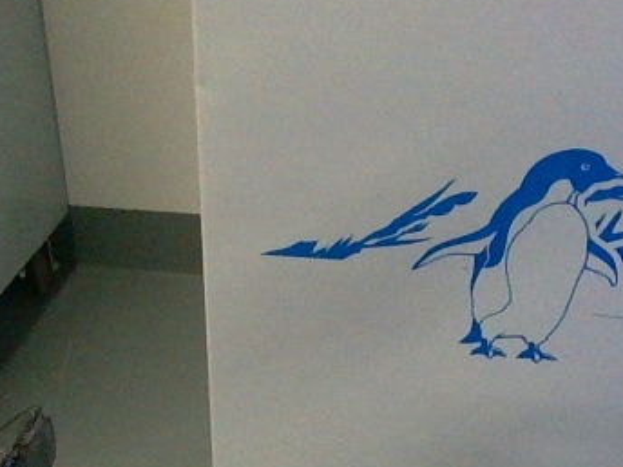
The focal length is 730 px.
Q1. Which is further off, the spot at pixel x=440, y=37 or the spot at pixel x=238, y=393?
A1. Depth comparison of the spot at pixel x=440, y=37 and the spot at pixel x=238, y=393: the farther is the spot at pixel x=238, y=393.

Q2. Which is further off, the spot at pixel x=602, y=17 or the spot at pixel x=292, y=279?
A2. Depth comparison of the spot at pixel x=602, y=17 and the spot at pixel x=292, y=279: the farther is the spot at pixel x=292, y=279.

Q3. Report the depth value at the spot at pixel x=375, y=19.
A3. From the lens, the spot at pixel x=375, y=19 is about 336 mm away.

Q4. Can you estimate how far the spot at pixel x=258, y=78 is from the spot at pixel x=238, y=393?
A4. The estimated distance from the spot at pixel x=258, y=78 to the spot at pixel x=238, y=393 is 206 mm.

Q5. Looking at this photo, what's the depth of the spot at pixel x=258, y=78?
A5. In this image, the depth of the spot at pixel x=258, y=78 is roughly 360 mm.

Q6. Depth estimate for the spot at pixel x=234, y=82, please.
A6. The range from the camera to the spot at pixel x=234, y=82 is 362 mm.

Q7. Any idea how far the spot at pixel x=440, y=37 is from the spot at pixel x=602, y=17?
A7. Straight-line distance, the spot at pixel x=440, y=37 to the spot at pixel x=602, y=17: 69 mm.

